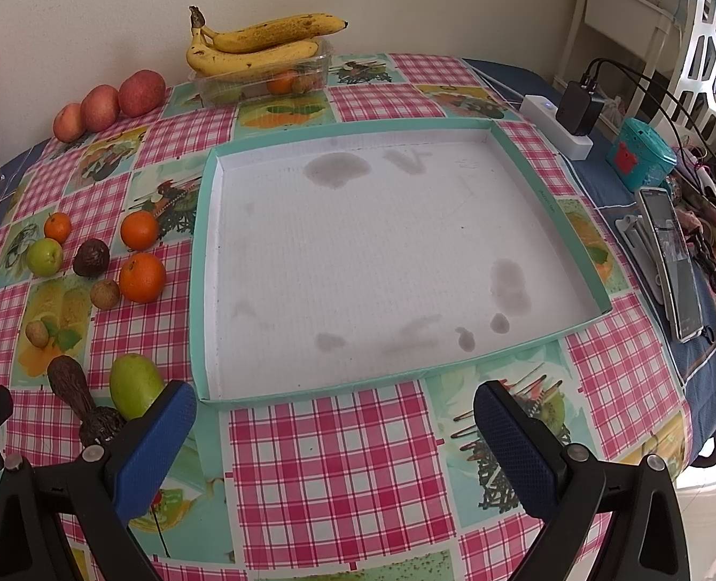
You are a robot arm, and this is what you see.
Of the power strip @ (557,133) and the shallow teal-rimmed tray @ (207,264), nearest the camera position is the shallow teal-rimmed tray.
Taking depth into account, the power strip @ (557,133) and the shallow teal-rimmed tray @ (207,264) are 43.2 cm apart.
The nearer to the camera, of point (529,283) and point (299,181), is point (529,283).
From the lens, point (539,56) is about 47.5 cm away.
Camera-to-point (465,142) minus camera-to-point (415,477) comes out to 14.9 cm.
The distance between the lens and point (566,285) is 23.5 cm.
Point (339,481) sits 16.5 cm from the camera.
